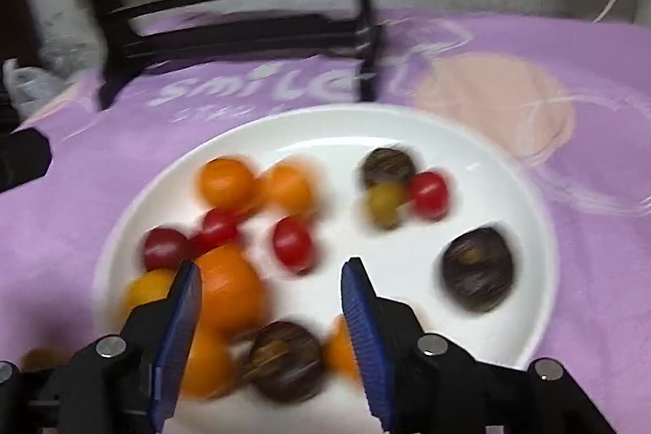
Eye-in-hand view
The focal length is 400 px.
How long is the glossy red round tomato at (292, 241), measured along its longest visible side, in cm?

About 3.2 cm

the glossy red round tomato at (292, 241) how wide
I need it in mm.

About 22 mm

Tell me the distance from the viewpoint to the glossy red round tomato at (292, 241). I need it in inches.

About 8.4 in

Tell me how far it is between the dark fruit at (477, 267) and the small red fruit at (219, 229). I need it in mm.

About 142 mm

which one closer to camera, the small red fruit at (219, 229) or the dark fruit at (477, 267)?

The dark fruit

